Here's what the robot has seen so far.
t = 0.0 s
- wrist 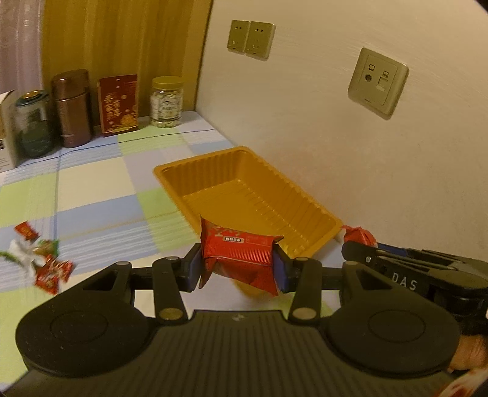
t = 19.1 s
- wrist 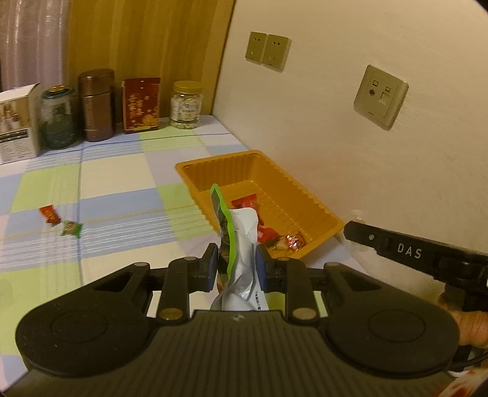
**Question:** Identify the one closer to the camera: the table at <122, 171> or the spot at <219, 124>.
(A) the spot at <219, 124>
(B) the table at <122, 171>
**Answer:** B

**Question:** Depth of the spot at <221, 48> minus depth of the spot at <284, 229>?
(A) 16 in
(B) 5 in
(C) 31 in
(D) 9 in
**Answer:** D

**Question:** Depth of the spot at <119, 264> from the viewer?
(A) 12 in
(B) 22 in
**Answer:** A

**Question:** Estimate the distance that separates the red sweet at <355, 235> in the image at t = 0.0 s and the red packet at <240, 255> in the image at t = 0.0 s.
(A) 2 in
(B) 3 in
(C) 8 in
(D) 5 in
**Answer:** D

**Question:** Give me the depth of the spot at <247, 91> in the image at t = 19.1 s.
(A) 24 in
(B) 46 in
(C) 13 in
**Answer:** A

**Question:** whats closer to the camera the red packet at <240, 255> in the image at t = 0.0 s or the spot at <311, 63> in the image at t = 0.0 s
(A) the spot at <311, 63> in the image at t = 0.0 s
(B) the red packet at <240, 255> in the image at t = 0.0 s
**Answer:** B

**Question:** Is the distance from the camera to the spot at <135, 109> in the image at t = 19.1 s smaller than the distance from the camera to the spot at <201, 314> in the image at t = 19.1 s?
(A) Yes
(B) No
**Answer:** B

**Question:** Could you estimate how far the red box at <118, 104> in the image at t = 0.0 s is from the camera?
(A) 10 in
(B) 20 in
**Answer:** B

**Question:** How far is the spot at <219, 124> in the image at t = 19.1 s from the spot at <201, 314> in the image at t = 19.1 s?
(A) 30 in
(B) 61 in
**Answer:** A

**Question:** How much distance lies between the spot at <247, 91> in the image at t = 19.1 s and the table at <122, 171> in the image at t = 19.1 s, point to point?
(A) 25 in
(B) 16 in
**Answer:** B

